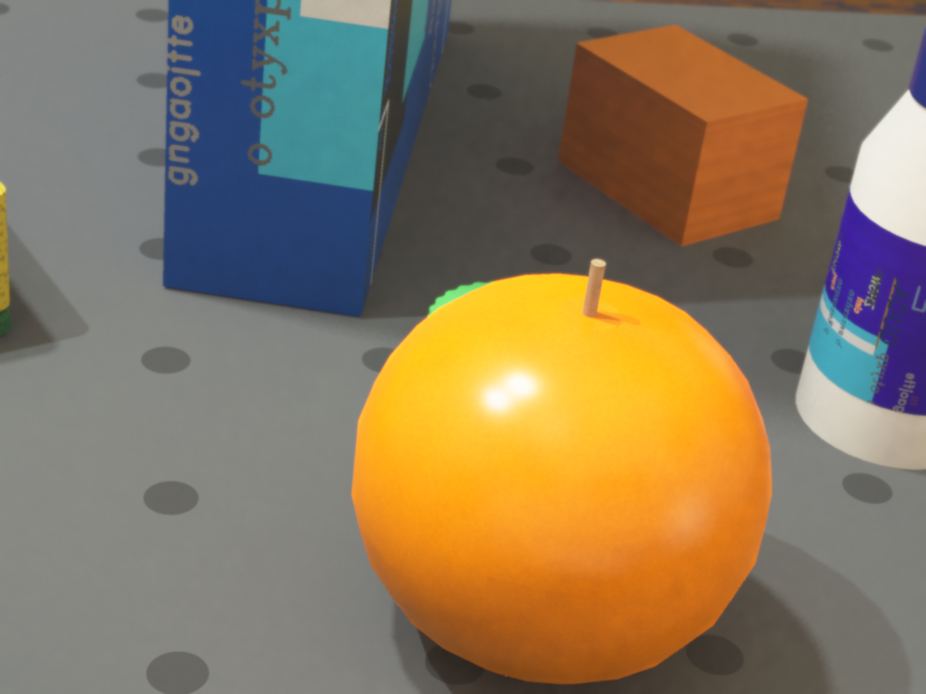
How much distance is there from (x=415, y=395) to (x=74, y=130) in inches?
9.11

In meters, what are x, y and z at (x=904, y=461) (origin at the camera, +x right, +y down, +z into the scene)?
(0.101, 0.026, 0.389)

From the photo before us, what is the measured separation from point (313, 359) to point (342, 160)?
0.047m

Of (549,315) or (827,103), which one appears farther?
(827,103)

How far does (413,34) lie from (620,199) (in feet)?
0.264

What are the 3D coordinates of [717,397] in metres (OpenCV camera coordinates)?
(0.043, 0.009, 0.291)

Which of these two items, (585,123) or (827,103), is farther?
(827,103)

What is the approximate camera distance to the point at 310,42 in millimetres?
381

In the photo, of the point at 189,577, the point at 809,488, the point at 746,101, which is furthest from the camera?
the point at 746,101

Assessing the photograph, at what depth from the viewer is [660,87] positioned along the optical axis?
1.522 ft

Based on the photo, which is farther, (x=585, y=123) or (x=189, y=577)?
(x=585, y=123)

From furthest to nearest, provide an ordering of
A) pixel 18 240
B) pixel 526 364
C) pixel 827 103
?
pixel 827 103
pixel 18 240
pixel 526 364

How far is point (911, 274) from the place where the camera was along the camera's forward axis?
36.5 centimetres

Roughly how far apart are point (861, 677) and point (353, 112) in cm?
16.7

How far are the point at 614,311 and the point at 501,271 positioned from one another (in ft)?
0.495

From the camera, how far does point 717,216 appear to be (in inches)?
18.54

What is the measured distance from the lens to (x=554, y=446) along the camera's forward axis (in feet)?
0.909

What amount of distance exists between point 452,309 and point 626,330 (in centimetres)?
3.2

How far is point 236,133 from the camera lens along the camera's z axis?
15.54 inches

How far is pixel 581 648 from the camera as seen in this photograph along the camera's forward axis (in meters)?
0.287

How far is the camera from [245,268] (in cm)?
41.4

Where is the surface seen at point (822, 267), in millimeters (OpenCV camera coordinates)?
(98, -22, 467)

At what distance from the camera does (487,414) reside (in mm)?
281
